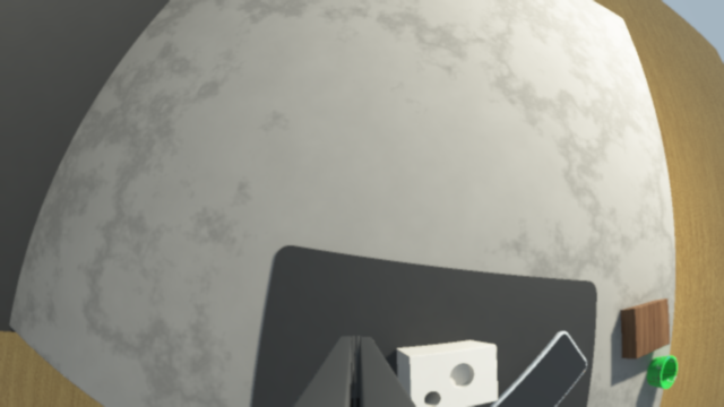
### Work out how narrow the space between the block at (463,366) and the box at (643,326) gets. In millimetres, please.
237 millimeters

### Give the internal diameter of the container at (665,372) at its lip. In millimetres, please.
44 millimeters

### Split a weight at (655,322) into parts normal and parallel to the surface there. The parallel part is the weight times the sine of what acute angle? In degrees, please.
0°

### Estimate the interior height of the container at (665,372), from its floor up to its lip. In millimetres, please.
28 millimeters

